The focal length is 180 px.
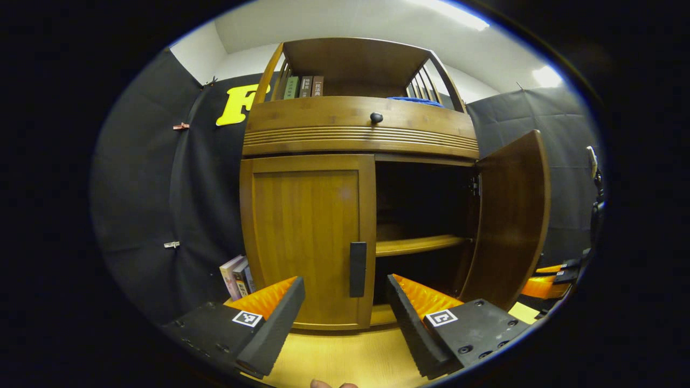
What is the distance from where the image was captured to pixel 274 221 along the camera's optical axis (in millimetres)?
325

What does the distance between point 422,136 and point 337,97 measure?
216 millimetres

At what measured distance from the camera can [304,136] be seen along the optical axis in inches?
12.77

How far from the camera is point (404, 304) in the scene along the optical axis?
8.8cm

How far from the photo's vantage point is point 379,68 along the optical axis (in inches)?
22.29

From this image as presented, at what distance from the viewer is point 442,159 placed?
34.7cm

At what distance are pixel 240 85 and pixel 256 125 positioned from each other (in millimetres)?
813

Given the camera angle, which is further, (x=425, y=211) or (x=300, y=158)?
(x=425, y=211)

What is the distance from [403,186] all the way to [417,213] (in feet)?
0.48

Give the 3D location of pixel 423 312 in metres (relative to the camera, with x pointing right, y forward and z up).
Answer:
(0.049, 0.073, -0.080)

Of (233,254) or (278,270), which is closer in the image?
(278,270)

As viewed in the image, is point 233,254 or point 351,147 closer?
point 351,147

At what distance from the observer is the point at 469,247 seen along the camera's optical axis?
35.1 centimetres

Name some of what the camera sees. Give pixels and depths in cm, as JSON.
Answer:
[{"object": "shelf", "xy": [418, 245], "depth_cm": 35.7}, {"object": "wooden shoe cabinet", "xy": [358, 129], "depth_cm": 33.1}]

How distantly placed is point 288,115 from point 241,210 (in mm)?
252

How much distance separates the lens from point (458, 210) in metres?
0.42

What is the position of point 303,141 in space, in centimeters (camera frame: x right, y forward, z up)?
(-8.0, 32.3, 12.7)

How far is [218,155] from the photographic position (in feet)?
2.19
